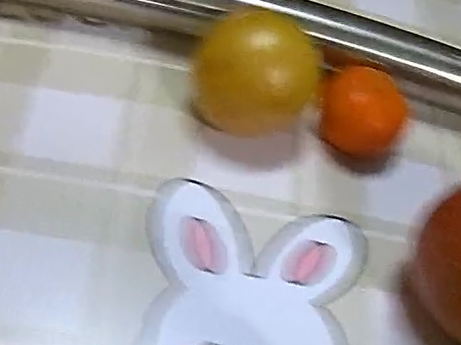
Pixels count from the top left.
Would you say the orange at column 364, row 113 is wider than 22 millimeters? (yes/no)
Yes.
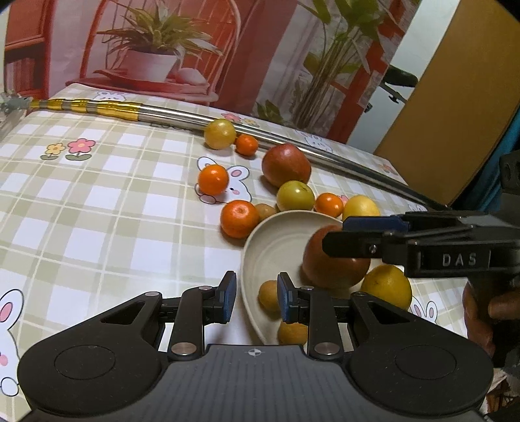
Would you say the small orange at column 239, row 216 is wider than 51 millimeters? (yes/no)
No.
